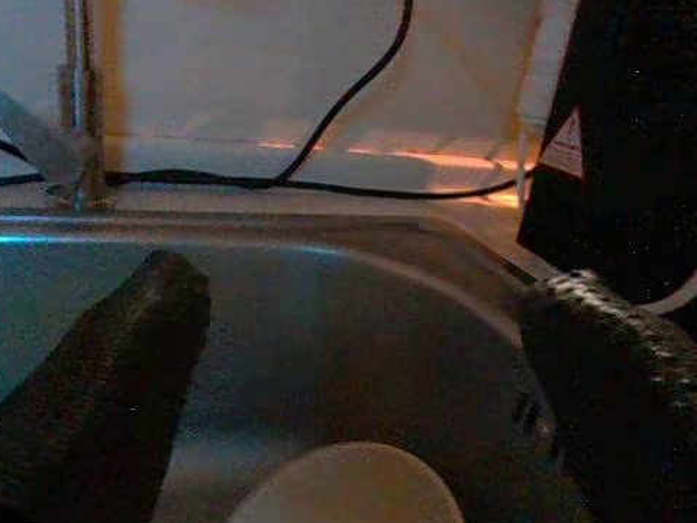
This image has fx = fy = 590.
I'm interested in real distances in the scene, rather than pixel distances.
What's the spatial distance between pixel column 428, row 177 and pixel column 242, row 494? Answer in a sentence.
Taking depth into account, pixel column 428, row 177 and pixel column 242, row 494 are 28.6 centimetres apart.
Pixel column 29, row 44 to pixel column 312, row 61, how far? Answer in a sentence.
Pixel column 312, row 61 lies at a distance from pixel column 29, row 44 of about 19.0 centimetres.
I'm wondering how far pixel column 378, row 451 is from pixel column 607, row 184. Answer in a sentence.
A straight line from pixel column 607, row 184 to pixel column 378, row 451 would be 20.1 centimetres long.
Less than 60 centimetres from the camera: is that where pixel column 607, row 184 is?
Yes
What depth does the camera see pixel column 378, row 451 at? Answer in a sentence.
The distance from the camera to pixel column 378, row 451 is 32.0 centimetres.
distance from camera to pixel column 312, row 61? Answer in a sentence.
The photo places pixel column 312, row 61 at a depth of 42.6 centimetres.
